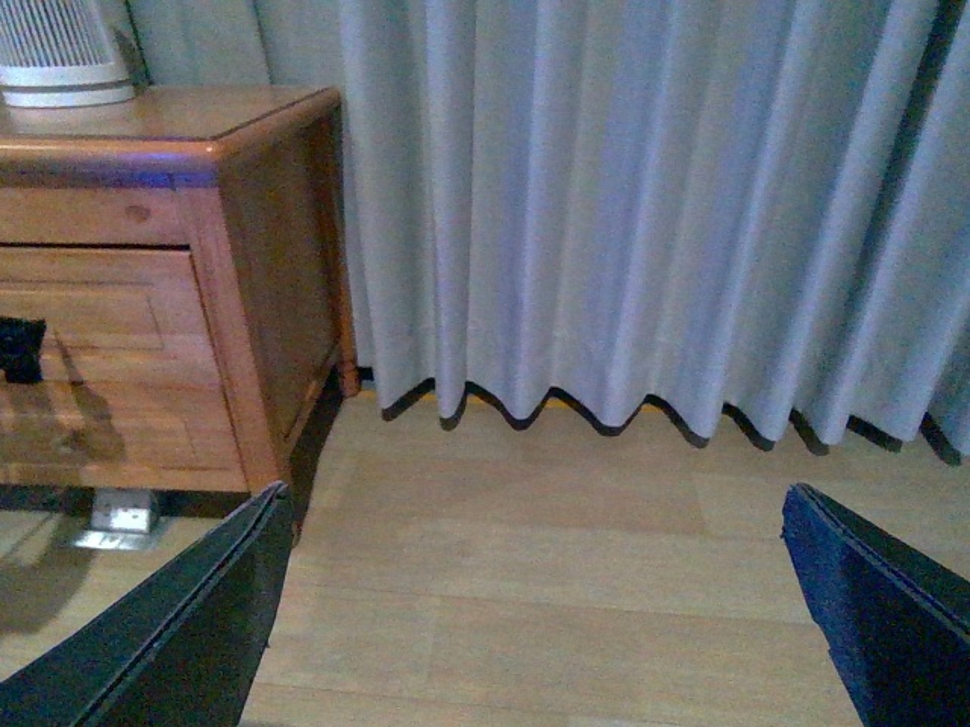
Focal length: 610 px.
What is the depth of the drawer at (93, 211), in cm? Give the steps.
Real size: about 4.8 cm
Edges: (93, 243), (94, 189)
Apparent size = sqrt((94 - 93)^2 + (243 - 189)^2) = 54 px
Depth = focal length * real size / apparent size = 610 * 4.8 / 54 = 54.2 cm
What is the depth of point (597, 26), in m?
0.700
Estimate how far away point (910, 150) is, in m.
0.712
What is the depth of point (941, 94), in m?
0.665
